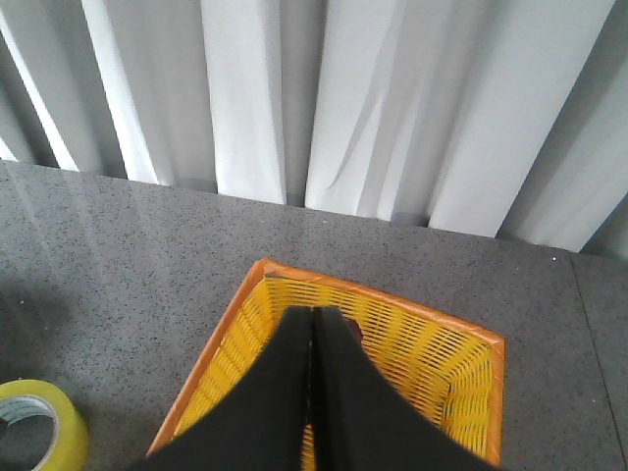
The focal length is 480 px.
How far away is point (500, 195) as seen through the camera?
0.624m

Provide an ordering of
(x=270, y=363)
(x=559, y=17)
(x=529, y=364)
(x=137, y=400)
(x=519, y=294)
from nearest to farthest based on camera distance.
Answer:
(x=270, y=363), (x=559, y=17), (x=137, y=400), (x=529, y=364), (x=519, y=294)

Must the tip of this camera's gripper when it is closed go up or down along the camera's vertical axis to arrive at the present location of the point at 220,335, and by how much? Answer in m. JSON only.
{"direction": "down", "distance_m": 0.079}

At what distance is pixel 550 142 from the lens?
23.01 inches

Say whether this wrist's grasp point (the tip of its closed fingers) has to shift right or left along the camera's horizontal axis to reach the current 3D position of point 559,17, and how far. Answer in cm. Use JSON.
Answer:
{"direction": "right", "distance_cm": 22.3}

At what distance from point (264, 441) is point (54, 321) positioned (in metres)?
0.581

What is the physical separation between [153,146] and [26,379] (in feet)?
1.038

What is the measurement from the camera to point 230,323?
0.497m

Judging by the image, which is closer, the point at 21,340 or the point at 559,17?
the point at 559,17

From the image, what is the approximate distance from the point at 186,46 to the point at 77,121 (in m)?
0.215

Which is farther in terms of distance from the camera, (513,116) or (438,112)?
(438,112)

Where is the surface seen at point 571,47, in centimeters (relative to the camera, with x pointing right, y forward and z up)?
(24.5, 45.8, 16.6)

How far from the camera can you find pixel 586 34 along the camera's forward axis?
17.56 inches

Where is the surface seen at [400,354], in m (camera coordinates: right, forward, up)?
(0.102, 0.549, -0.148)

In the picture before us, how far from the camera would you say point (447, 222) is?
2.252ft

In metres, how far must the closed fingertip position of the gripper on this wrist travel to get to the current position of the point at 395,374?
0.452

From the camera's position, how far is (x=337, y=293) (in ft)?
1.780

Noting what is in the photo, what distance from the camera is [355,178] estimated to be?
2.098 feet

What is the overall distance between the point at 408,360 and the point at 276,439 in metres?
0.513

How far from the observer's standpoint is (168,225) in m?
0.663

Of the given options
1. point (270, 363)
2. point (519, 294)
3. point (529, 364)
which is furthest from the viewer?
point (519, 294)

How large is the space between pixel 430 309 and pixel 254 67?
326mm

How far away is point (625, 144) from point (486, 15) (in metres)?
0.218

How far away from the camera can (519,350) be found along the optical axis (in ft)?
1.902

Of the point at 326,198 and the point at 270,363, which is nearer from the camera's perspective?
the point at 270,363

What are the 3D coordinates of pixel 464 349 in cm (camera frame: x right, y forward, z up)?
(16.6, 52.3, -13.5)

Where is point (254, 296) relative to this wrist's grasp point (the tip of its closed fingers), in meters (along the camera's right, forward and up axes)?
(-0.065, 0.417, -0.048)
